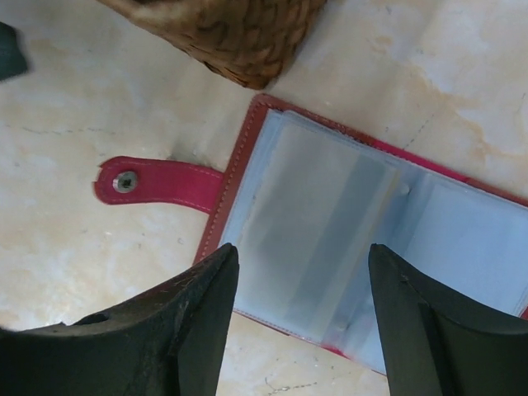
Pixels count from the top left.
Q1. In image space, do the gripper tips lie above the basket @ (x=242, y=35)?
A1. no

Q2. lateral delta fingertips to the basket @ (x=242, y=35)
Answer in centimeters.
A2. left 1.7 cm

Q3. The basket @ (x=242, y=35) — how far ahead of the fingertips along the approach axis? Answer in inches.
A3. 1.0 in

